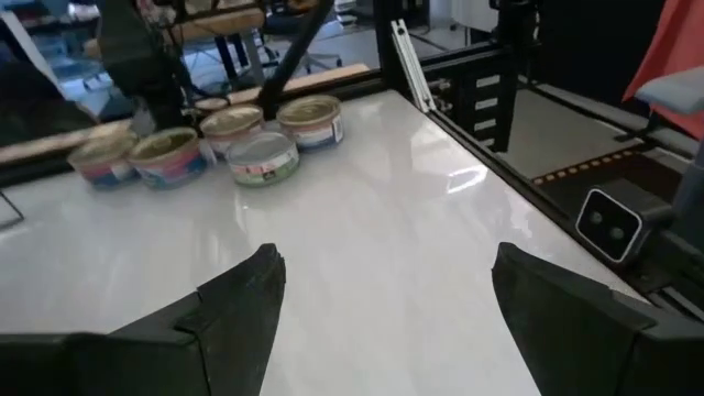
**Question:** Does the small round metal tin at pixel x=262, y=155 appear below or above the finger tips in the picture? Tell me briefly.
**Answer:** In the picture, the small round metal tin at pixel x=262, y=155 is above the finger tips.

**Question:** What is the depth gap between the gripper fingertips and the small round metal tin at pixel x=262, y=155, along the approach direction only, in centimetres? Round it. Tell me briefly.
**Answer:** Around 31 cm forward.

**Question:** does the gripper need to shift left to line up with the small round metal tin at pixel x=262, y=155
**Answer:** Yes.

